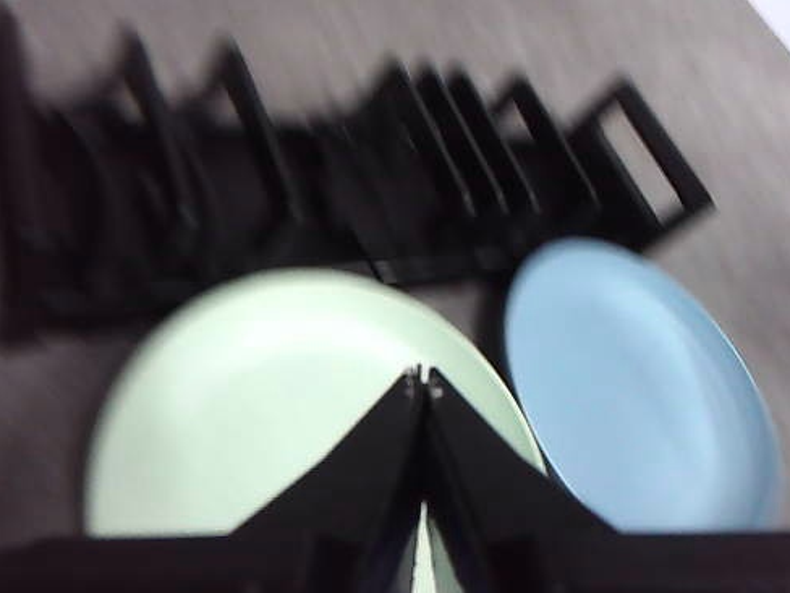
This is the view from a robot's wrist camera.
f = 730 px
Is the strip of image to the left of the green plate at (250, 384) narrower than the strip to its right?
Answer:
yes
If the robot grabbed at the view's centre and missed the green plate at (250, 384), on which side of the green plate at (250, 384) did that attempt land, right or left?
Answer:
right
